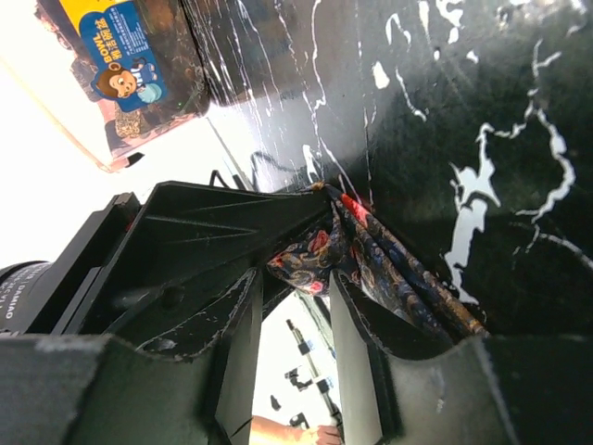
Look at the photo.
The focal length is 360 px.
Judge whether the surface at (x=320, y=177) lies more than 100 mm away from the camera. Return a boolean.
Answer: True
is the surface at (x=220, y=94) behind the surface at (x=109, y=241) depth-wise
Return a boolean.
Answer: True
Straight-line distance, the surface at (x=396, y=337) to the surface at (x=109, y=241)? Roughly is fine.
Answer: 128 mm
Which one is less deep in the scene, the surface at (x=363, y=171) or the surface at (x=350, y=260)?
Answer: The surface at (x=363, y=171)
